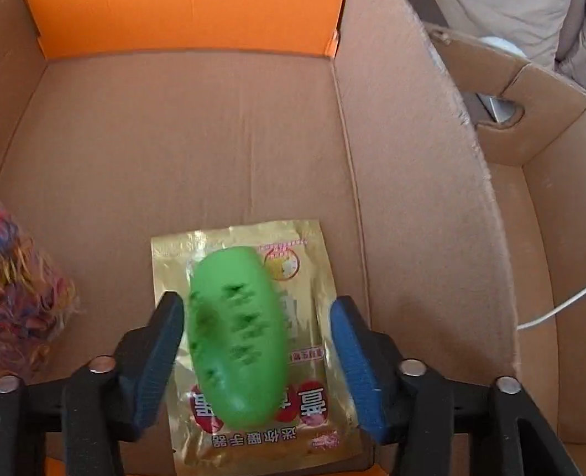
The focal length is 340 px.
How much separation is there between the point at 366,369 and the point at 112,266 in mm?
136

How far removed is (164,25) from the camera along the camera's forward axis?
0.193 meters

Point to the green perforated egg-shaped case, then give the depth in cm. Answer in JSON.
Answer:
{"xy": [238, 343], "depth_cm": 12.4}

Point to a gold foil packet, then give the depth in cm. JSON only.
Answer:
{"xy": [266, 442], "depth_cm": 13.6}

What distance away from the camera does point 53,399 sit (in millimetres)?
62

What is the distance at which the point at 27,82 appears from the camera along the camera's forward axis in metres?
0.176

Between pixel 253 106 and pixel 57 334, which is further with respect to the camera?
pixel 253 106

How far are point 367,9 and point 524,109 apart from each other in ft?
0.648

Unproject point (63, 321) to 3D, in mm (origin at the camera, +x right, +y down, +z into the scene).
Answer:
(-108, 43, 133)

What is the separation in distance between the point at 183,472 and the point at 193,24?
271 millimetres

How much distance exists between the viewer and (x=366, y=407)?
0.078m

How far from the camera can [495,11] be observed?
514 millimetres

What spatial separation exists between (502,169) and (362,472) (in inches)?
13.31

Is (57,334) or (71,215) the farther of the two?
(71,215)

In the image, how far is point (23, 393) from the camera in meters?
0.057

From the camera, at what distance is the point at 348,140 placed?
0.206 metres

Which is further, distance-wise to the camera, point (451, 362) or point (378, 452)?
point (378, 452)

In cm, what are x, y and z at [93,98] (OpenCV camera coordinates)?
(-13.5, -9.5, 19.0)

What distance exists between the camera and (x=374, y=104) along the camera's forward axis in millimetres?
173
